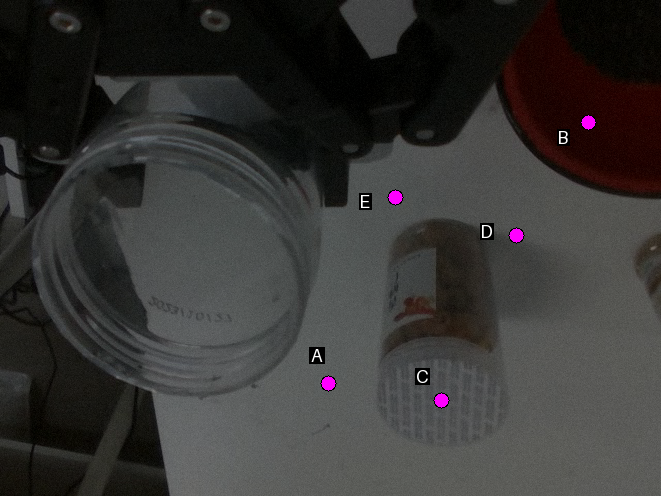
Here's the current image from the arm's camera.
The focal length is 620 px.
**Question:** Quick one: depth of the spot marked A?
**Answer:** Approx. 48.3cm.

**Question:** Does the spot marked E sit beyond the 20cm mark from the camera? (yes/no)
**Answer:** Yes.

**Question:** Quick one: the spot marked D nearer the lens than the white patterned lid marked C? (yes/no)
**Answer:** No.

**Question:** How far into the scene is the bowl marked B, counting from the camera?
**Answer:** Approx. 29.8cm.

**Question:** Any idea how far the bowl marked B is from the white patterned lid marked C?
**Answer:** Approx. 15.0cm.

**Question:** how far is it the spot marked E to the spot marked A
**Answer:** Approx. 17.7cm.

